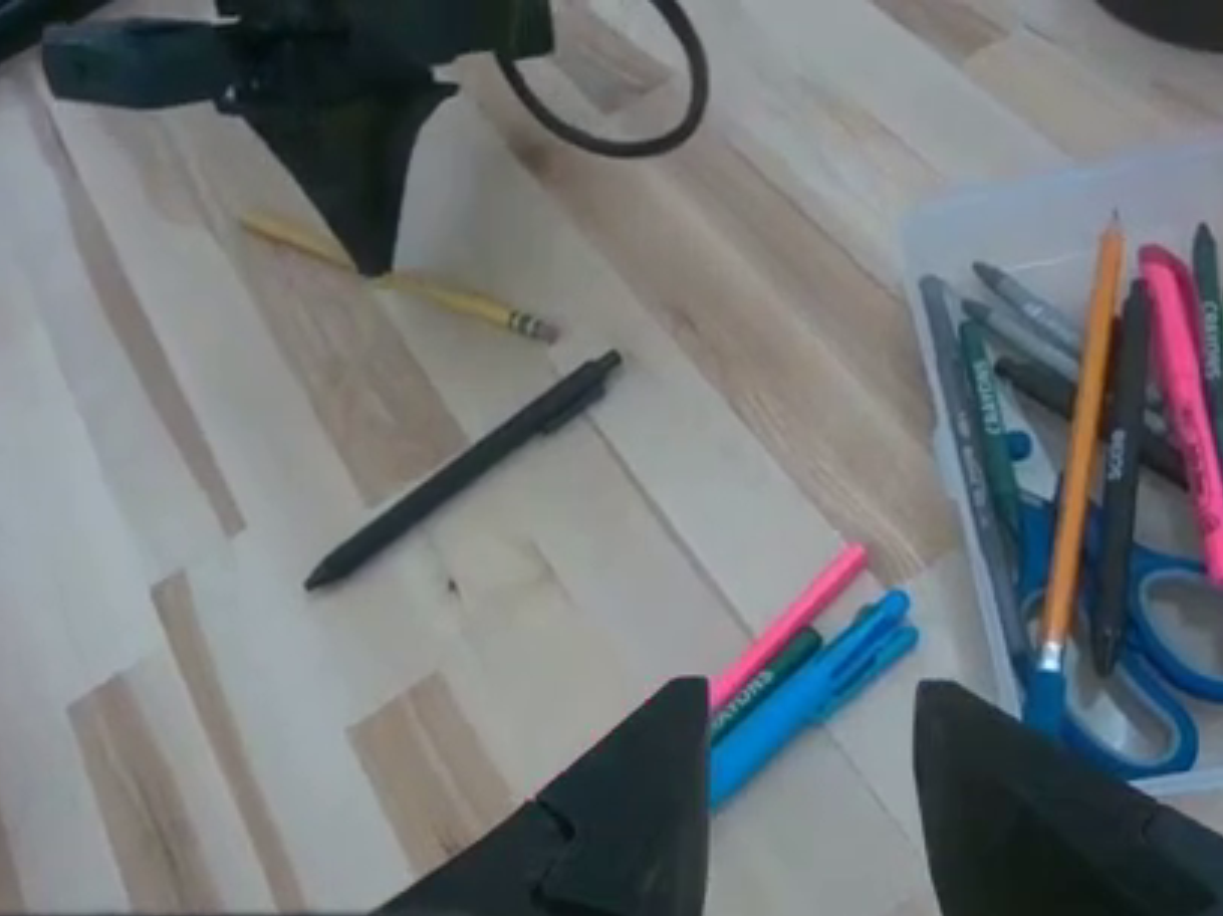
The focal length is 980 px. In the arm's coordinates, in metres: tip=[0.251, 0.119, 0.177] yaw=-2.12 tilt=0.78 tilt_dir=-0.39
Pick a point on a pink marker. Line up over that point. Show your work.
Pink marker: pixel (1176, 345)
Spot straight below the gripper: (858, 878)
Gap right in the image ≈ 0.114 m
Gap up in the image ≈ 0.167 m
Image right, in the arm's axes = (cos(yaw), sin(yaw)) = (cos(-2.12), sin(-2.12)) = (-0.522, -0.853)
Image up, in the arm's axes = (-sin(yaw), cos(yaw)) = (0.853, -0.522)
Move = gap right × image right + gap up × image up = 0.114 × (-0.522, -0.853) + 0.167 × (0.853, -0.522) = (0.083, -0.184) m
Goal = tip + move = (0.251, 0.119) + (0.083, -0.184) = (0.334, -0.065) m
Distance to move = √(0.083² + (-0.184)²) = 0.202 m
Already lined up (within 0.02 m)? 0.202 ≥ 0.02, so no
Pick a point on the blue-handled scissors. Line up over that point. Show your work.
Blue-handled scissors: pixel (1161, 676)
Spot straight below the gripper: (858, 878)
Gap right in the image ≈ 0.092 m
Gap up in the image ≈ 0.055 m
Image right, in the arm's axes = (cos(yaw), sin(yaw)) = (cos(-2.12), sin(-2.12)) = (-0.522, -0.853)
Image up, in the arm's axes = (-sin(yaw), cos(yaw)) = (0.853, -0.522)
Move = gap right × image right + gap up × image up = 0.092 × (-0.522, -0.853) + 0.055 × (0.853, -0.522) = (-0.001, -0.107) m
Goal = tip + move = (0.251, 0.119) + (-0.001, -0.107) = (0.250, 0.012) m
Distance to move = √((-0.001)² + (-0.107)²) = 0.107 m
Already lined up (within 0.02 m)? 0.107 ≥ 0.02, so no
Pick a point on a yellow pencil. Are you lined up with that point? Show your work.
Yellow pencil: pixel (272, 227)
Spot straight below the gripper: (858, 878)
Gap right in the image ≈ -0.252 m
Gap up in the image ≈ 0.285 m
Image right, in the arm's axes = (cos(yaw), sin(yaw)) = (cos(-2.12), sin(-2.12)) = (-0.522, -0.853)
Image up, in the arm's axes = (-sin(yaw), cos(yaw)) = (0.853, -0.522)
Move = gap right × image right + gap up × image up = -0.252 × (-0.522, -0.853) + 0.285 × (0.853, -0.522) = (0.375, 0.066) m
Goal = tip + move = (0.251, 0.119) + (0.375, 0.066) = (0.626, 0.185) m
Distance to move = √(0.375² + 0.066²) = 0.381 m
Lined up (within 0.02 m)? 0.381 ≥ 0.02, so no
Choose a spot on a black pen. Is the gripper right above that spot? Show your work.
Black pen: pixel (573, 393)
Spot straight below the gripper: (858, 878)
Gap right in the image ≈ -0.100 m
Gap up in the image ≈ 0.178 m
Image right, in the arm's axes = (cos(yaw), sin(yaw)) = (cos(-2.12), sin(-2.12)) = (-0.522, -0.853)
Image up, in the arm's axes = (-sin(yaw), cos(yaw)) = (0.853, -0.522)
Move = gap right × image right + gap up × image up = -0.100 × (-0.522, -0.853) + 0.178 × (0.853, -0.522) = (0.204, -0.008) m
Goal = tip + move = (0.251, 0.119) + (0.204, -0.008) = (0.455, 0.111) m
Distance to move = √(0.204² + (-0.008)²) = 0.204 m
Lined up (within 0.02 m)? 0.204 ≥ 0.02, so no
